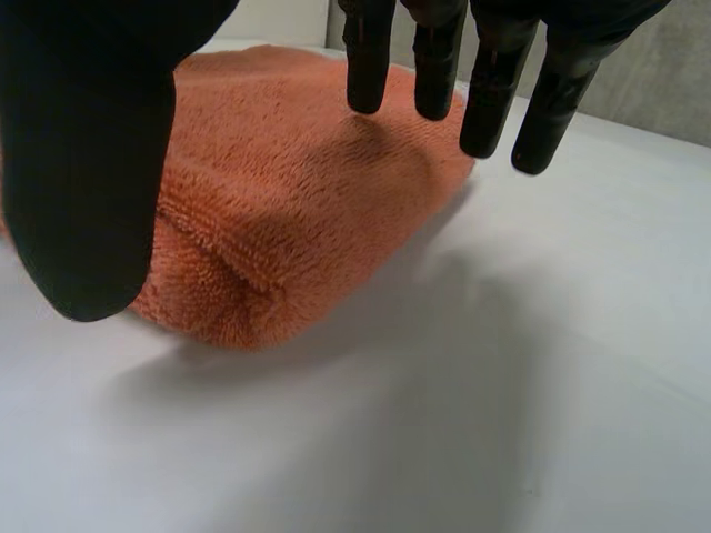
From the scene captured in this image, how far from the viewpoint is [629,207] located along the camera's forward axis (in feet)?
0.97

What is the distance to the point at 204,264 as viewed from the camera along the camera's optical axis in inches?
5.36

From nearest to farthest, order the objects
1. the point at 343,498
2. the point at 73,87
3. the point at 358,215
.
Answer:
the point at 73,87 < the point at 343,498 < the point at 358,215

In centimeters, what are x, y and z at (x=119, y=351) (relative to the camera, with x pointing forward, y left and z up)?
(13.7, 7.3, -2.8)

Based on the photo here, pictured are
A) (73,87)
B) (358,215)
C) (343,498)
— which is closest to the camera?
(73,87)

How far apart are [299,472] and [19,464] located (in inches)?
2.66

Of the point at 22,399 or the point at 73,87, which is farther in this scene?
the point at 22,399

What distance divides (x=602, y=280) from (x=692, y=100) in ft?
1.63

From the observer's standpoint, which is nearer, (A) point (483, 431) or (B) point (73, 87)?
(B) point (73, 87)

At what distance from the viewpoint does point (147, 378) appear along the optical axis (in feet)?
0.42

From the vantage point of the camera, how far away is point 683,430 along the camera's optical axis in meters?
0.14

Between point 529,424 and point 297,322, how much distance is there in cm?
7.8

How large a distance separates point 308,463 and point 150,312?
0.07 metres

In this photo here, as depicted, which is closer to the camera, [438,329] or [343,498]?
[343,498]

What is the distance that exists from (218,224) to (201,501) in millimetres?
76

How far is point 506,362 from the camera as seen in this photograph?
0.498 ft

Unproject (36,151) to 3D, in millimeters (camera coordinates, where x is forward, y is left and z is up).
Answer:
(71, 52, 18)

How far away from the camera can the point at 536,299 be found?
0.612 feet

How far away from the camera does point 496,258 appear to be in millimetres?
212

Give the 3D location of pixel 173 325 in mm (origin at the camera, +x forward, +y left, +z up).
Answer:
(139, 57, -20)

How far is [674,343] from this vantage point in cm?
17.2

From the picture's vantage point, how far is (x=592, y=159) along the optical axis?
388mm

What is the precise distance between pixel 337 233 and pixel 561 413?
0.09m
